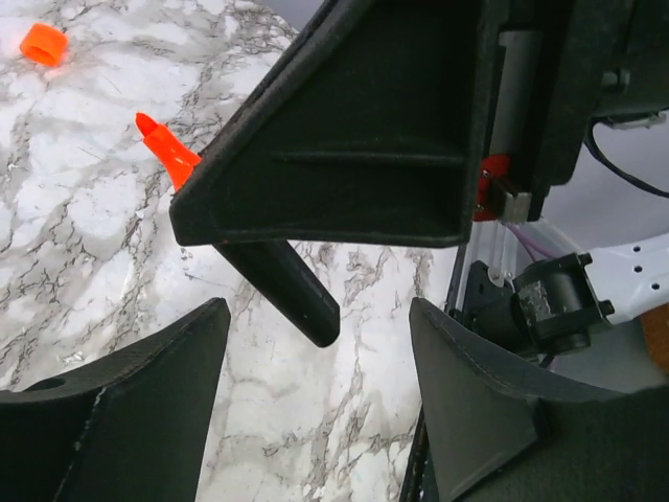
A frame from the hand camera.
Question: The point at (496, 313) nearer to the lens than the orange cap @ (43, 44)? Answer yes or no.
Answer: No.

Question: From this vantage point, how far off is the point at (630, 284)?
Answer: 34.4cm.

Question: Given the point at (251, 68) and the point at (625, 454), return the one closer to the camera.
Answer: The point at (625, 454).

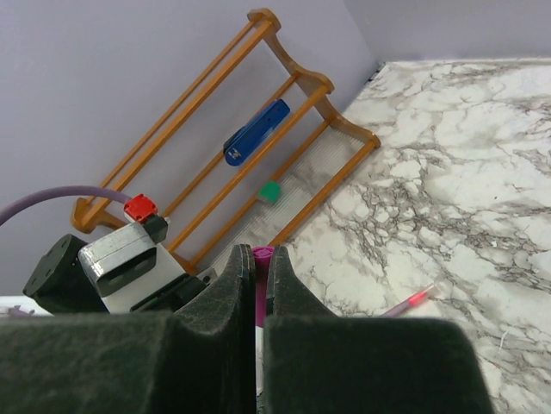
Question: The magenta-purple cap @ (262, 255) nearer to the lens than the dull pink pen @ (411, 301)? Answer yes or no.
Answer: Yes.

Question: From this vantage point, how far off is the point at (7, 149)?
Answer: 58.7cm.

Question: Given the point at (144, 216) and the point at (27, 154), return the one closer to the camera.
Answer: The point at (144, 216).

